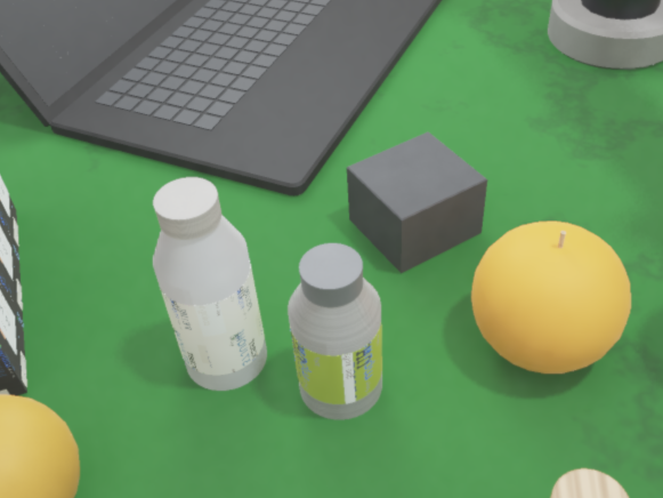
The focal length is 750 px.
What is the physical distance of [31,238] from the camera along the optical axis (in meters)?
0.53

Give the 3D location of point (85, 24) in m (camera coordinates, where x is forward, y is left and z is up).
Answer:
(0.639, 0.208, 0.189)

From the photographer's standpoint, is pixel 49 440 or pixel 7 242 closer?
pixel 49 440

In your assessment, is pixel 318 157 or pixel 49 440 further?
pixel 318 157

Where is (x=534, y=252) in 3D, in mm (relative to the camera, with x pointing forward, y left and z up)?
(383, -104, -2)

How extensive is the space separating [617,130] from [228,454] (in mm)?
380

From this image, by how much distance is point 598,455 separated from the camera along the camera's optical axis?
0.38m

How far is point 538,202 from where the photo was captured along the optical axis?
52.1 centimetres

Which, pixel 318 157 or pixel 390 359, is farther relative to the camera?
pixel 318 157

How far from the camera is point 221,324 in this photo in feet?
1.27

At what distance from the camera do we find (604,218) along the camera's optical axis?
1.659 ft

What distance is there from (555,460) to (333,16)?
0.47m

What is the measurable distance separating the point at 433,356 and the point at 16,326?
0.25 metres

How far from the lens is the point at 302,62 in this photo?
2.118 feet

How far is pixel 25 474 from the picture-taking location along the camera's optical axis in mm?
331

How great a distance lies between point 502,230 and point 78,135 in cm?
33.7

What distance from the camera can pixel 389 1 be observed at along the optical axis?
0.71m
